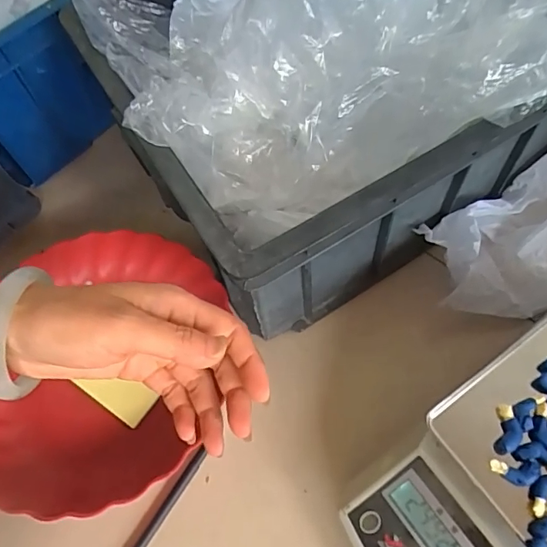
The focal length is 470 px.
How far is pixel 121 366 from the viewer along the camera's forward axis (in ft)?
0.933

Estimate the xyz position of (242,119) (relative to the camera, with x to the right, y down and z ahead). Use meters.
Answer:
(-0.030, -0.148, 0.445)

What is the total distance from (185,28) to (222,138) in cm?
16.1

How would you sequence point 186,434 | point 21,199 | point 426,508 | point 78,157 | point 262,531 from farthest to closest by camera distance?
point 78,157
point 21,199
point 262,531
point 426,508
point 186,434

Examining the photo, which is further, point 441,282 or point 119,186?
point 119,186

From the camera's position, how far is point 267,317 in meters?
0.411

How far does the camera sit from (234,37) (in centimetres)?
37.2

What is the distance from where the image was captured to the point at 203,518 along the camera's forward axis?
1.300 feet

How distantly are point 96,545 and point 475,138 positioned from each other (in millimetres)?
436

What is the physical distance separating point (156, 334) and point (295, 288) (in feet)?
0.565

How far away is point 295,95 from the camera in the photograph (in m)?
0.440

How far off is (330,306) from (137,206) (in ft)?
0.837

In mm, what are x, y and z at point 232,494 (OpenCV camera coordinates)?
(-34, 184, 403)

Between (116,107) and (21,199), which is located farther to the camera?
(21,199)

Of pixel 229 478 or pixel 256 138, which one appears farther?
pixel 256 138

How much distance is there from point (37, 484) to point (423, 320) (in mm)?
359

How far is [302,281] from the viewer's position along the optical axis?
0.383 metres

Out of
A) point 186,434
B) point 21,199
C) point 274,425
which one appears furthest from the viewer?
point 21,199

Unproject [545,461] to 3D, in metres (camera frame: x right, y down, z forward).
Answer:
(0.166, 0.115, 0.287)

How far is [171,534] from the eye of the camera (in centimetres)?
39.4

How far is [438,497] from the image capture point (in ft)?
1.031

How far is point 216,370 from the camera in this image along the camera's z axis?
283mm

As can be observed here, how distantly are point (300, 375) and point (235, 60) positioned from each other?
0.959 feet
